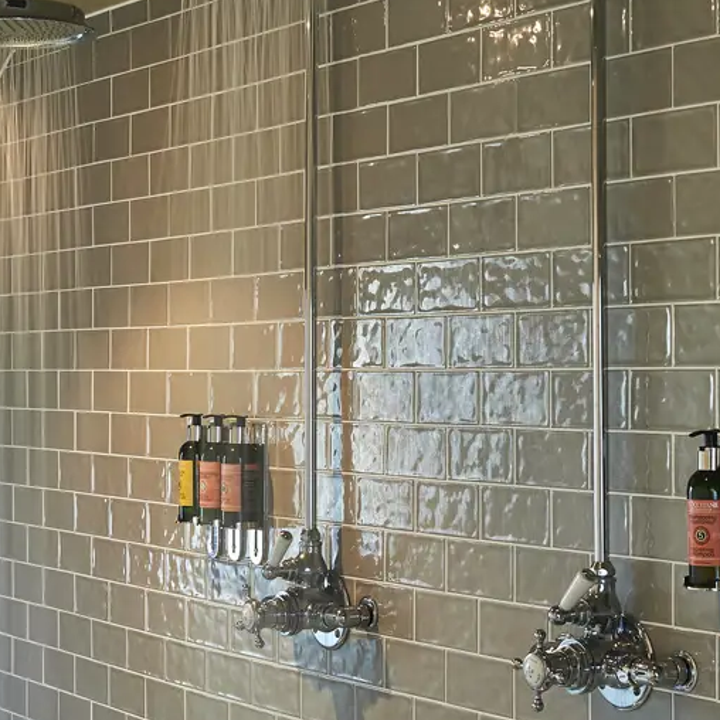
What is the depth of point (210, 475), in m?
2.768
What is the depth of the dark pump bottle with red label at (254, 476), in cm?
273.0
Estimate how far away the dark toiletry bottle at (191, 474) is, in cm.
280.1
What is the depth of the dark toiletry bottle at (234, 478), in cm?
273.4
